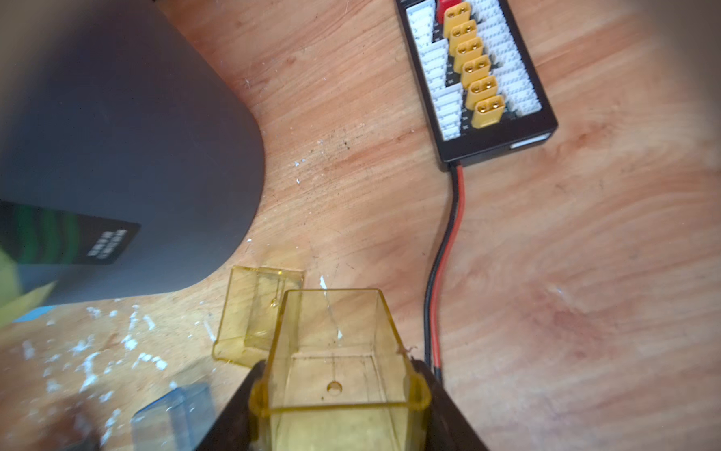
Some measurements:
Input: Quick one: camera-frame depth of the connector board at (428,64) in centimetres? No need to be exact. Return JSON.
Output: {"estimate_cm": 20}
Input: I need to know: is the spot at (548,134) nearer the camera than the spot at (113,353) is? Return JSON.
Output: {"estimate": true}
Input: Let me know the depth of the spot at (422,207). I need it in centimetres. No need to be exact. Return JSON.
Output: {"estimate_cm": 20}
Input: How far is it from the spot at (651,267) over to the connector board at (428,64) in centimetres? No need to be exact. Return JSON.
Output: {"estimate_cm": 17}
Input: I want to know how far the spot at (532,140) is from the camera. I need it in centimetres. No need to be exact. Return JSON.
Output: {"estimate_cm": 18}
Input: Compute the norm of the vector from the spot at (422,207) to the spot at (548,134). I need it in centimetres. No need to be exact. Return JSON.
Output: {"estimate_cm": 8}
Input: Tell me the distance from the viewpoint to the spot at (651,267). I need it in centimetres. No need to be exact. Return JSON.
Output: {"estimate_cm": 16}
